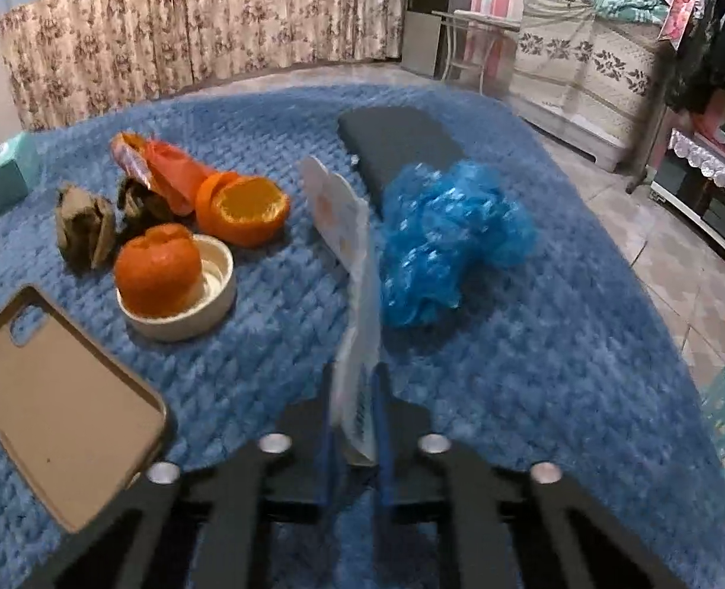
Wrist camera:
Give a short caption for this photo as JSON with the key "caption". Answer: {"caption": "A gripper over a blue textured surface with assorted household items"}
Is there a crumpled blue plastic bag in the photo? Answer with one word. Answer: Yes
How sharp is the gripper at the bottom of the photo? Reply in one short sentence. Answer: The gripper looks blurry and out of focus.
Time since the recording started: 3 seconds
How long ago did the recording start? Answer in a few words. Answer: 3 seconds ago
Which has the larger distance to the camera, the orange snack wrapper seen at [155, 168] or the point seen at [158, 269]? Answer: the orange snack wrapper
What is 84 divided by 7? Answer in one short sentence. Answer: 84 divided by 7 is 12.
